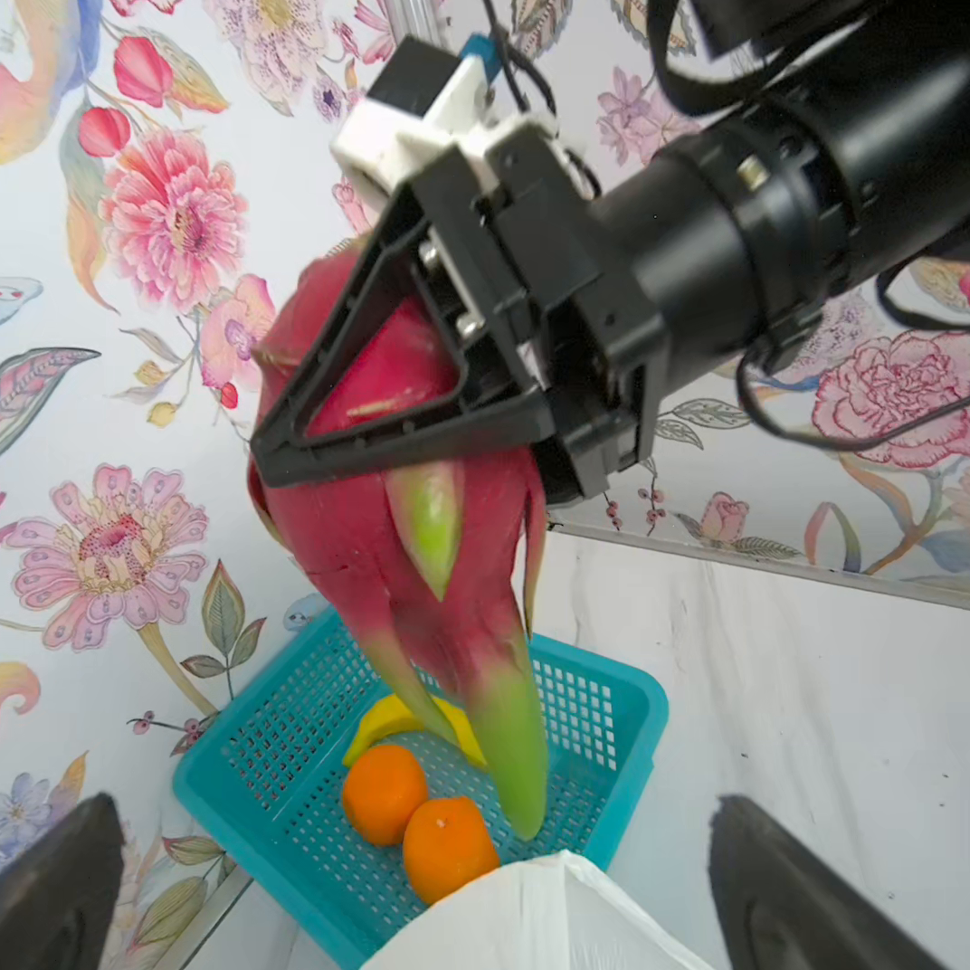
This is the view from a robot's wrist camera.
Robot, how far are your fingertips from the plastic bag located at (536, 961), in cm? No need to be exact. Tell me briefly. The fingertips are 16 cm from the plastic bag.
Need depth of the dragon fruit from the camera. Answer in cm. No need to be exact. Tell me briefly. It's roughly 17 cm from the lens.
